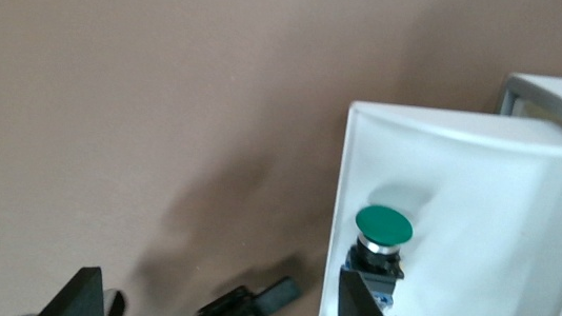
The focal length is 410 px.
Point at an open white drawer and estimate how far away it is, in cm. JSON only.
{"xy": [459, 183], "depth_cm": 26.7}
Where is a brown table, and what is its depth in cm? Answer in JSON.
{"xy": [122, 36], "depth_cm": 36.6}
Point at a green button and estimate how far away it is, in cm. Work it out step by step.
Position in the image: (380, 241)
Edges: (357, 214), (410, 237)
Apparent span = √((410 - 357)² + (237 - 214)²) = 58 px
True span ≈ 3.7 cm
Distance from the camera = focal length · true span / apparent span = 410 · 3.7 / 58 = 26.2 cm
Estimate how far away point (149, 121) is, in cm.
39.2
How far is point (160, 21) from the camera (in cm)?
35.5
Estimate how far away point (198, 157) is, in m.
0.398
